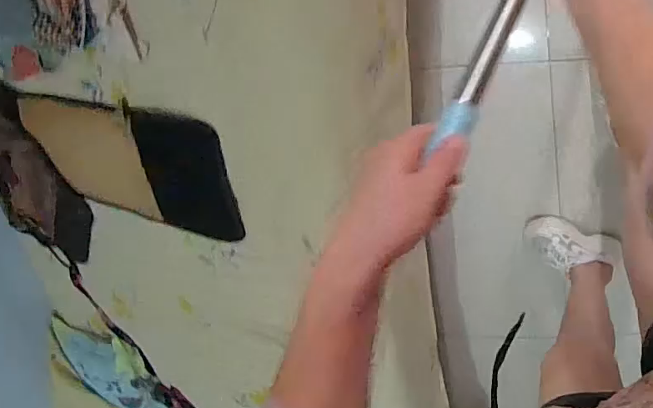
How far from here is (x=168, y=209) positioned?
86.9cm

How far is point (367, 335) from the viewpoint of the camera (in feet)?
1.105

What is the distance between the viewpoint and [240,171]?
2.381 ft

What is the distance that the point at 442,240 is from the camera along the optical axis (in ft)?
4.048

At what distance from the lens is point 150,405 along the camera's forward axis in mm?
1333

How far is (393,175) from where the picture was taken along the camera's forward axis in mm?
317

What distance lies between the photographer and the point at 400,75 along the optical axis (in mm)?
793

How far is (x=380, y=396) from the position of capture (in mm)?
956
